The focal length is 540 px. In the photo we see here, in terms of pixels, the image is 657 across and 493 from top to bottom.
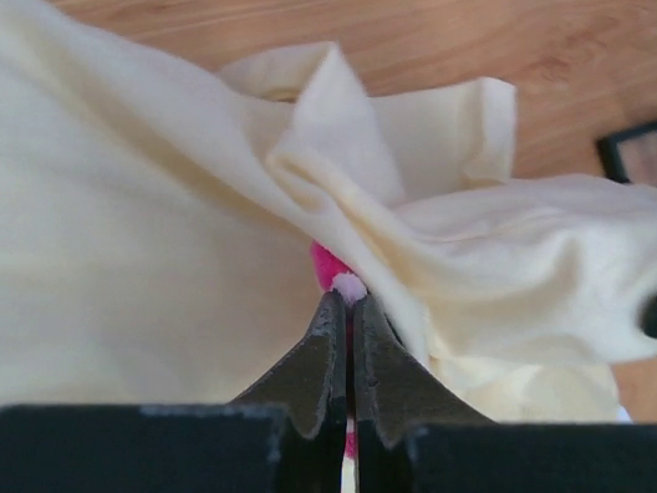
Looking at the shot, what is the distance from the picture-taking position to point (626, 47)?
1.116ft

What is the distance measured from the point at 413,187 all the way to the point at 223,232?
99 millimetres

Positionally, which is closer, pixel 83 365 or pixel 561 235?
pixel 561 235

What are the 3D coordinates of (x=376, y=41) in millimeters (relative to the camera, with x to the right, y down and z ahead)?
(25, -106, 275)

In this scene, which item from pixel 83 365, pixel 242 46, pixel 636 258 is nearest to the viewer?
pixel 636 258

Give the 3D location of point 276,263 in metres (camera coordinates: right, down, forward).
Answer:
(-0.023, 0.007, 0.242)

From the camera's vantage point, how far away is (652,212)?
0.517ft

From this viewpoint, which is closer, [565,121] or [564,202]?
[564,202]

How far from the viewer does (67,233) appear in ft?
0.704

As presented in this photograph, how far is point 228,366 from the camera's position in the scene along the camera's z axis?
233 mm

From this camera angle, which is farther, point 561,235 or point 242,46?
point 242,46

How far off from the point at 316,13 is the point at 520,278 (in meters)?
0.179

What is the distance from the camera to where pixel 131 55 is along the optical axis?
21.1 cm

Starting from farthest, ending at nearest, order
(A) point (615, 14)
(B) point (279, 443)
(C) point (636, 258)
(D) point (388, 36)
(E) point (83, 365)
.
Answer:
(A) point (615, 14) → (D) point (388, 36) → (E) point (83, 365) → (C) point (636, 258) → (B) point (279, 443)

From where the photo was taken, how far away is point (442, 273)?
0.511 feet

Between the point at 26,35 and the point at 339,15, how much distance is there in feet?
0.460

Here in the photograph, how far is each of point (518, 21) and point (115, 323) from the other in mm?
272

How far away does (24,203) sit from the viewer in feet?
0.682

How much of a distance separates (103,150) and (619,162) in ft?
0.923

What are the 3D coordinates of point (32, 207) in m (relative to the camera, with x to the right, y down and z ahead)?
(-0.112, -0.015, 0.209)

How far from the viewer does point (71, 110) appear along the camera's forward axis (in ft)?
0.692

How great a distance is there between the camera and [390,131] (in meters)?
0.272
